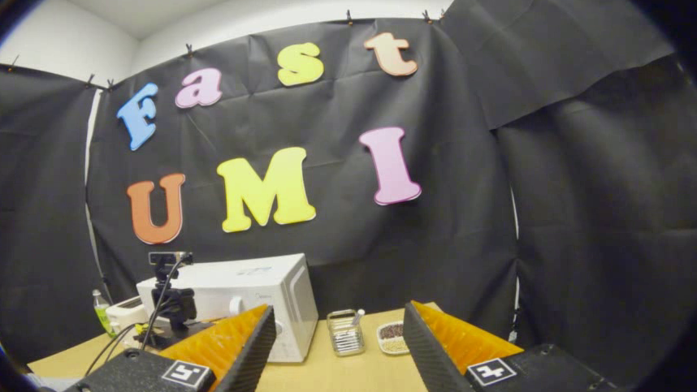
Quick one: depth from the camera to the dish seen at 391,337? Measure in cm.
54.4

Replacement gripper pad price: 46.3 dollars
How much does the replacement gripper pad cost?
46.3 dollars

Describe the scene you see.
You are facing a light wooden table with a white microwave, a small camera on a stand, a metal basket and a shallow dish on it. Behind the table hangs a black backdrop with large colorful letters spelling "Fast UMI". Your two gripper fingers, with orange inner surfaces, reach in from the bottom of the view.

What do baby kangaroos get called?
A baby kangaroo is called a joey.

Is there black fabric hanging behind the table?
Yes, there is.

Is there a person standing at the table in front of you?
No, nobody is standing at the table.

